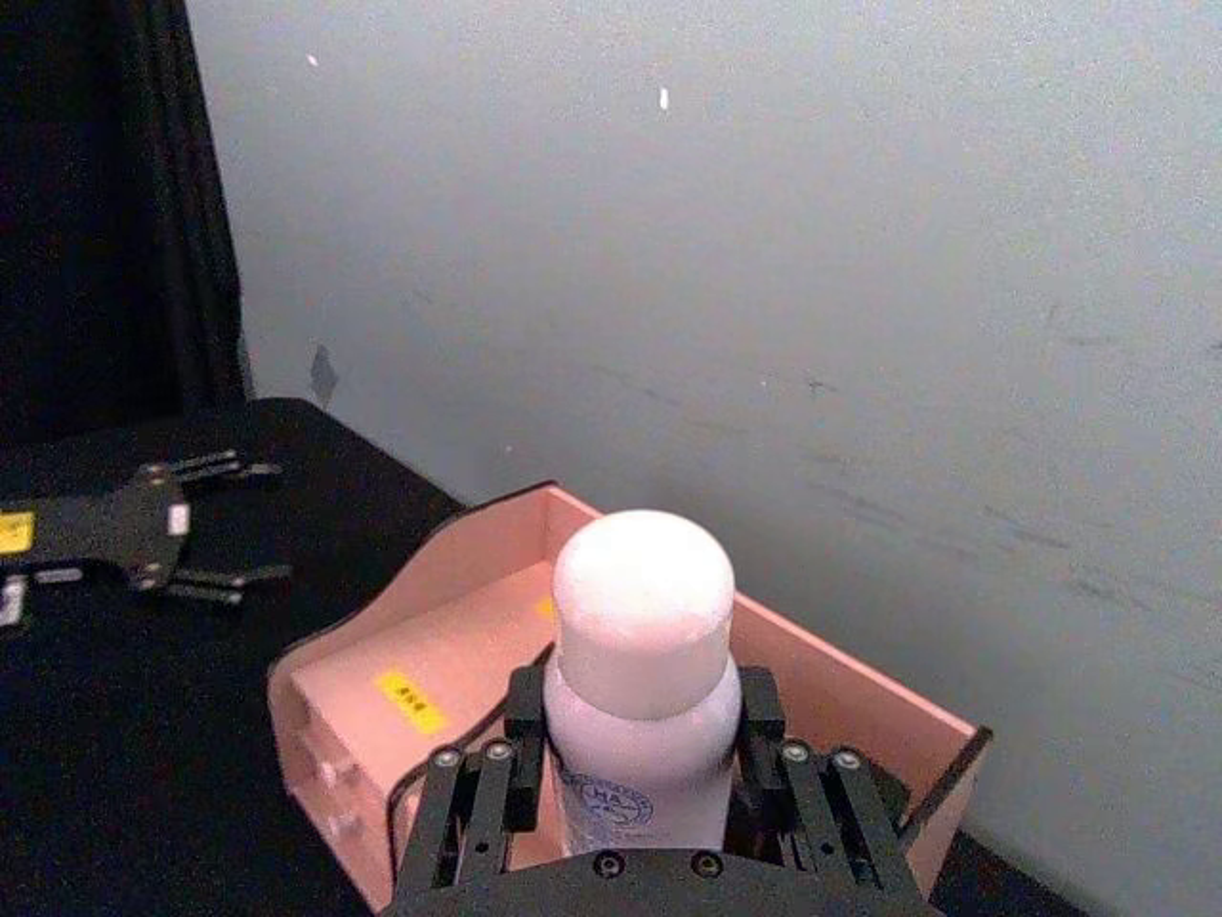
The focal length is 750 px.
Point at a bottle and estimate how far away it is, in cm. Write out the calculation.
Pixel: (642, 702)
Endpoints: (546, 685), (738, 677)
Apparent size = √((738 − 546)² + (685 − 677)²) = 192 px
Physical size ≈ 3.7 cm
Depth = focal length × physical size ÷ apparent size = 750 × 3.7 ÷ 192 = 14.5 cm
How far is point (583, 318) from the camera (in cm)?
54.2
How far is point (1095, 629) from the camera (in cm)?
35.5
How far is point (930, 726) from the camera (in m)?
0.316
